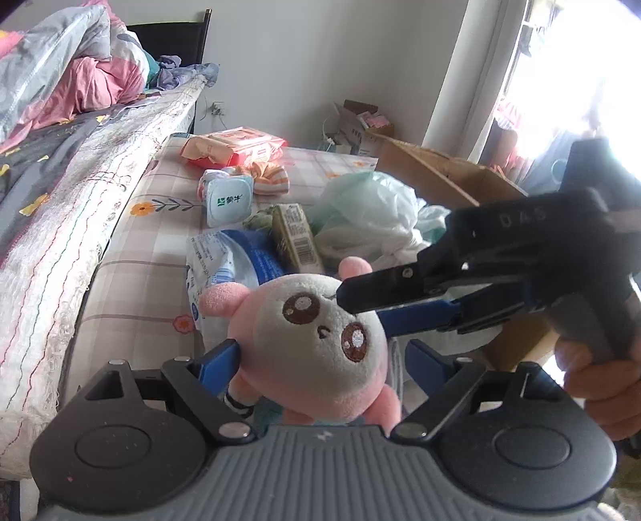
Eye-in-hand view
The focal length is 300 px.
Can you measure the yoghurt pack at (228, 200) to the spot at pixel (317, 382)? (Unit: centimeters)
Answer: 28.5 cm
What is the direct line distance between the gold carton at (297, 237) and the checked mattress at (132, 281)? (Unit: centimeters)
Answer: 16.8 cm
I want the one farther from the camera, the yoghurt pack at (228, 200) or the checked mattress at (132, 281).
Answer: The yoghurt pack
Depth-wise, how much farther is the spot at pixel (343, 71) than the spot at pixel (342, 212)? (Unit: centimeters)
Answer: 145.7 cm
Tell me the distance between the camera and the gold carton at (297, 237). (Unit: centimeters)
Answer: 25.0 cm
Let me know how far beyond the spot at pixel (288, 330) the spot at pixel (440, 218) sits along the viewing direction. (Unit: centimeters)
Answer: 12.1 cm
Of the two, the spot at pixel (449, 400) and the spot at pixel (317, 382), which one is farther back?
Answer: The spot at pixel (317, 382)
Length of the straight line joining the spot at pixel (440, 218) and the spot at pixel (577, 326)? (Unit: centimeters)
Answer: 16.9 cm
